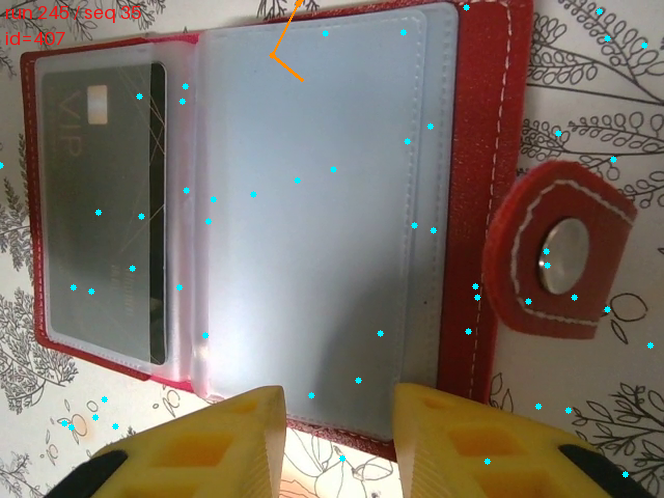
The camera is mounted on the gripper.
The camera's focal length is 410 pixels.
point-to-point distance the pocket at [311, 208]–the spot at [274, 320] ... 3.1 centimeters
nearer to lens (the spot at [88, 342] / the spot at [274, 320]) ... The spot at [274, 320]
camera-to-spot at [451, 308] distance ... 8.6 centimeters
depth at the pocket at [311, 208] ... 9.6 centimeters
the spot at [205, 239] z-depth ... 11.1 centimeters
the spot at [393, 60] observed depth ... 8.4 centimeters
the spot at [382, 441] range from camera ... 9.9 centimeters
